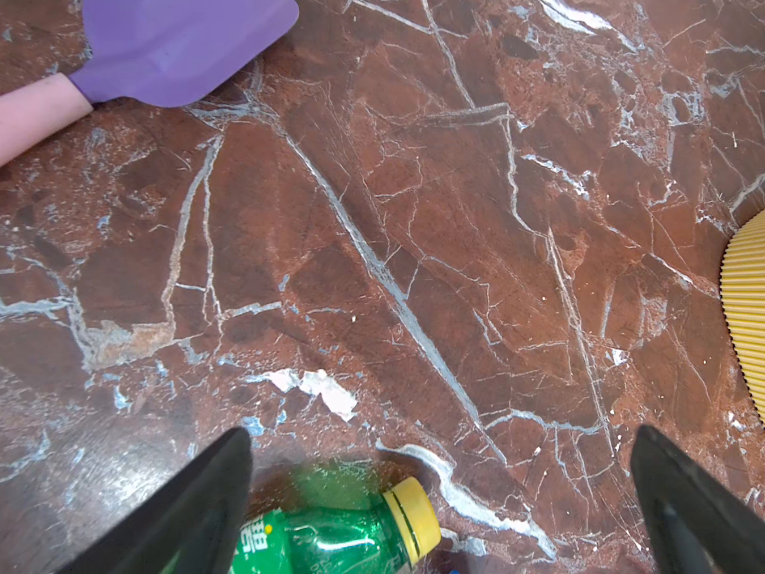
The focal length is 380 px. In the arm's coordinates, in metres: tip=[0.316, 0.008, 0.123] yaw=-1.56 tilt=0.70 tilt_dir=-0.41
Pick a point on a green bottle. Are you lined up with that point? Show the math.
Green bottle: pixel (333, 536)
Spot straight below the gripper: (365, 372)
Error right in the image ≈ -0.016 m
Error up in the image ≈ -0.061 m
Image right, in the arm's axes = (cos(yaw), sin(yaw)) = (cos(-1.56), sin(-1.56)) = (0.011, -1.000)
Image up, in the arm's axes = (-sin(yaw), cos(yaw)) = (1.000, 0.011)
Move = error right × image right + error up × image up = -0.016 × (0.011, -1.000) + (-0.061) × (1.000, 0.011) = (-0.061, 0.015) m
New position = tip + move = (0.316, 0.008) + (-0.061, 0.015) = (0.255, 0.023) m
Length of the move = √((-0.061)² + 0.015²) = 0.063 m
Lined up (within 0.02 m)? 0.063 ≥ 0.02, so no
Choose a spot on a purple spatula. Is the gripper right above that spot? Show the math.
Purple spatula: pixel (180, 7)
Spot straight below the gripper: (365, 372)
Error right in the image ≈ -0.093 m
Error up in the image ≈ 0.163 m
Image right, in the arm's axes = (cos(yaw), sin(yaw)) = (cos(-1.56), sin(-1.56)) = (0.011, -1.000)
Image up, in the arm's axes = (-sin(yaw), cos(yaw)) = (1.000, 0.011)
Move = error right × image right + error up × image up = -0.093 × (0.011, -1.000) + 0.163 × (1.000, 0.011) = (0.162, 0.095) m
New position = tip + move = (0.316, 0.008) + (0.162, 0.095) = (0.478, 0.103) m
Length of the move = √(0.162² + 0.095²) = 0.188 m
Lined up (within 0.02 m)? 0.188 ≥ 0.02, so no
